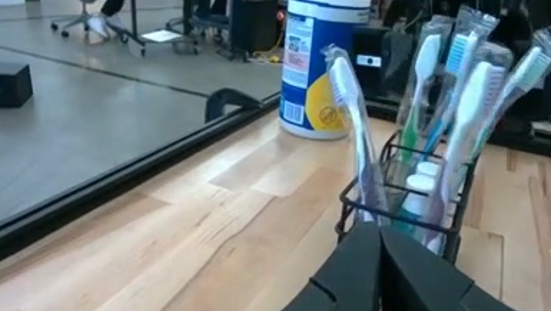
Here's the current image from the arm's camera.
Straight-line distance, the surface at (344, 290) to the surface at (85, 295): 35.5cm.
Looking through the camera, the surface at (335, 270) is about 7.9cm away.
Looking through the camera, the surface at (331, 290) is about 7.1cm away.
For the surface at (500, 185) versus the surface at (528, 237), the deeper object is the surface at (500, 185).
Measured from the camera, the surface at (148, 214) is 49.0cm away.
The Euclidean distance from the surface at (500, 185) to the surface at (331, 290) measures 61.5cm.
